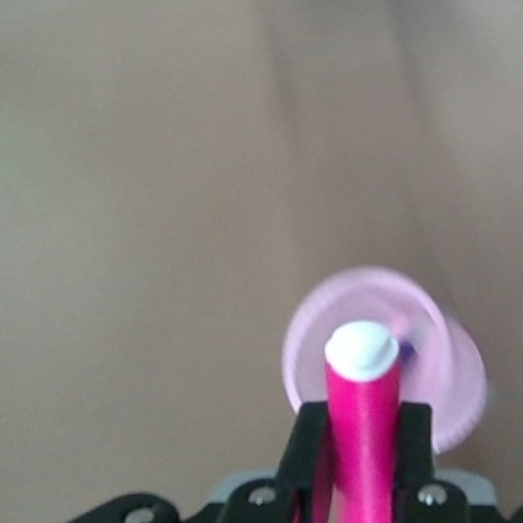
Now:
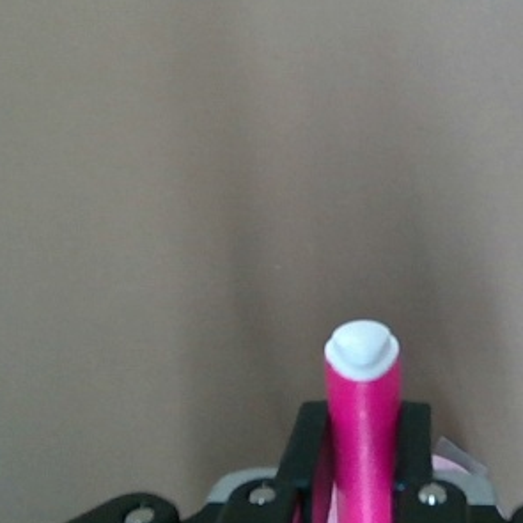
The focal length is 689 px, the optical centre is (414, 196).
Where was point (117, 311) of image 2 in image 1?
[224, 258]
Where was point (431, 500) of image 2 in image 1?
on the gripper
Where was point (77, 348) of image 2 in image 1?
[202, 285]
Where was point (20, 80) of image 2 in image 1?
[148, 134]
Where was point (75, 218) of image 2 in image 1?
[191, 209]
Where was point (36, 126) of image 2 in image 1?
[161, 159]
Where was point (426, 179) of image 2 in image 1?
[402, 143]
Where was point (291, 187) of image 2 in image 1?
[320, 164]
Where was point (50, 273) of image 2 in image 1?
[181, 244]
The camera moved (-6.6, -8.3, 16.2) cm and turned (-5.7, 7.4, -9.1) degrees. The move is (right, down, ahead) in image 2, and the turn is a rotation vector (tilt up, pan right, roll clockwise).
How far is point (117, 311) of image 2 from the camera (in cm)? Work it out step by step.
In image 1: (224, 258)
Lens distortion: small
Without the rotation = (224, 258) rotated by (5.7, -7.4, 9.1) degrees = (123, 151)
Parallax in y = 151 - 311 = -160 px
Pixels from centre = 151 - 196 = -45 px
Depth = (focal length * move down - pixels from centre * move ahead) / parallax = (689 * (-8.3) - (-45) * 16.2) / (-160) = (-5718.7 - (-729)) / (-160) = -4989.7 / (-160) = 31.2 cm
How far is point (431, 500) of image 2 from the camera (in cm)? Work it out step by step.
In image 1: it moves with the camera, so can't triangulate
Depth by eye ≈ 11.6 cm
